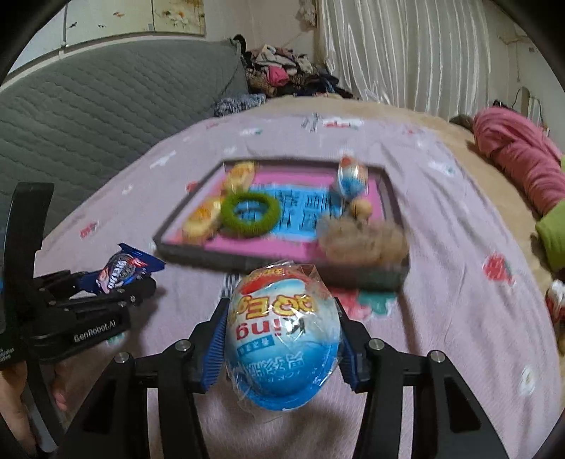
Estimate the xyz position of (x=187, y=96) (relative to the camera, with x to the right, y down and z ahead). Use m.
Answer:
(-0.466, -0.750, 0.820)

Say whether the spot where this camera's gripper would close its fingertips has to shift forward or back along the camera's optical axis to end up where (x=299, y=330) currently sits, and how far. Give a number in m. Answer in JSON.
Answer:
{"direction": "back", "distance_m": 0.055}

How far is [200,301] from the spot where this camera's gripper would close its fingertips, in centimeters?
12.1

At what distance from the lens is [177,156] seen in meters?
0.512

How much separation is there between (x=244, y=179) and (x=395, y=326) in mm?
301

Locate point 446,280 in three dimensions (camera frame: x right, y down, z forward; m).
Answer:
(0.186, 0.038, 0.188)

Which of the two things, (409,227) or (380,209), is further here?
(380,209)

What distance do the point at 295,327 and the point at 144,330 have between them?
191 millimetres

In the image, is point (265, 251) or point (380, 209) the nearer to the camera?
point (265, 251)

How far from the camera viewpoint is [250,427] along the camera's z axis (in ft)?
0.378

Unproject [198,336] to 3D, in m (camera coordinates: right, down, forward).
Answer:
(-0.034, 0.037, 0.079)

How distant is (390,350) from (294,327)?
3.8 cm

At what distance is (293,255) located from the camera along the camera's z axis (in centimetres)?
24.6

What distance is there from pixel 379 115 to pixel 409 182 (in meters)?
0.728

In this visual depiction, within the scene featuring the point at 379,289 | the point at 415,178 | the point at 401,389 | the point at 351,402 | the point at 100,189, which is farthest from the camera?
the point at 100,189

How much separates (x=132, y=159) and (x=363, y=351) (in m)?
0.883

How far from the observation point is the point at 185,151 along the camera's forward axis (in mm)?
527

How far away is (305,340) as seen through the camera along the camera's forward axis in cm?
7.3

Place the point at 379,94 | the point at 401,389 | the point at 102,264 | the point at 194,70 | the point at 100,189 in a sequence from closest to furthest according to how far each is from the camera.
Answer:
the point at 401,389 → the point at 102,264 → the point at 100,189 → the point at 194,70 → the point at 379,94

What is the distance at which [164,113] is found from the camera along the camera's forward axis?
2.362 feet

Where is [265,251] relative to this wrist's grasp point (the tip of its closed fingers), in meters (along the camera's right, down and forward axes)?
(-0.019, -0.031, 0.124)

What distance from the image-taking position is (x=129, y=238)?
0.959 feet

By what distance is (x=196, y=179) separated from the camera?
0.408 meters

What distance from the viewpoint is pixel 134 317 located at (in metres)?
0.193

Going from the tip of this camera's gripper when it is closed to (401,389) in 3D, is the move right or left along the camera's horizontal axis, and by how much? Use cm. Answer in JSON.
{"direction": "right", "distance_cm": 3.6}

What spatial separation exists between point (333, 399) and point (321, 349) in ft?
0.307

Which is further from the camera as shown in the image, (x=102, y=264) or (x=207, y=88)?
(x=207, y=88)
